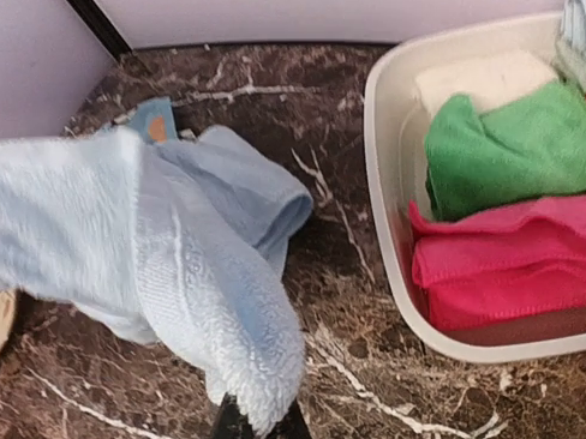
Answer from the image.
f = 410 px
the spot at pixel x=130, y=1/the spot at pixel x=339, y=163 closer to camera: The spot at pixel x=339, y=163.
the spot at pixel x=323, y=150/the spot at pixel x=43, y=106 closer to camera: The spot at pixel x=323, y=150.
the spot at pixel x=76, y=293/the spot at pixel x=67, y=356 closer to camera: The spot at pixel x=76, y=293.
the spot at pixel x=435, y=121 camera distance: 296 mm.
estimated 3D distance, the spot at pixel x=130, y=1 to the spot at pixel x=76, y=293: 637 mm.
